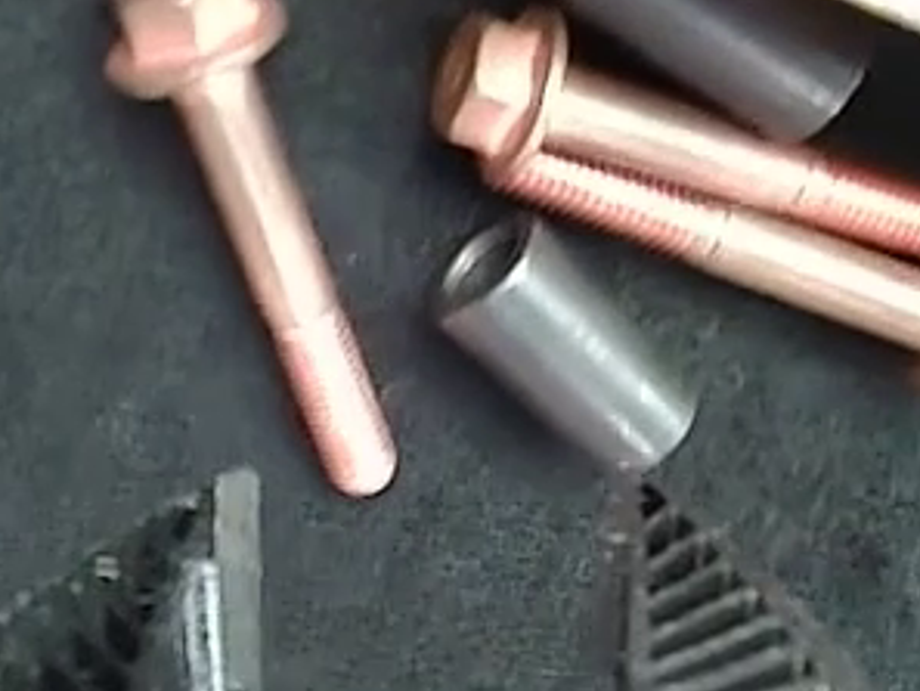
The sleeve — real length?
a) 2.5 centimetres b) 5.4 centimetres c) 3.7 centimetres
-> c)
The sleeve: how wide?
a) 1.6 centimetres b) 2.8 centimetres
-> a)
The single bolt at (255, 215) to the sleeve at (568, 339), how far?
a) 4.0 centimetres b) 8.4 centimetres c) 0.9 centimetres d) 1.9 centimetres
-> a)
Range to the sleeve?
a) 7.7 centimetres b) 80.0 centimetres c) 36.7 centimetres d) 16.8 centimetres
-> d)
